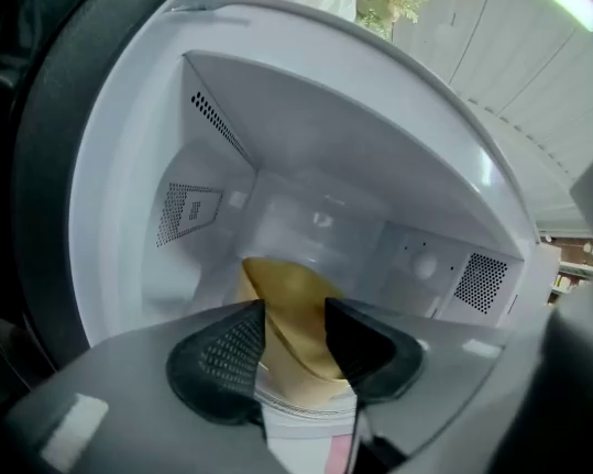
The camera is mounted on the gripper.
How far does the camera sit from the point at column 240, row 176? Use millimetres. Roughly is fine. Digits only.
234
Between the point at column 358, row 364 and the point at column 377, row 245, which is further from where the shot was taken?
point at column 377, row 245
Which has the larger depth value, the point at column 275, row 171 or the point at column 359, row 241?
point at column 359, row 241
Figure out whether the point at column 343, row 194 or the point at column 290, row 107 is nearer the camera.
point at column 290, row 107
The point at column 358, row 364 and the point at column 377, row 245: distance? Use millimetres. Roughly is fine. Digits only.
292
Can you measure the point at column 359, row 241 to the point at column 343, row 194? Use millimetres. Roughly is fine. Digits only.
107
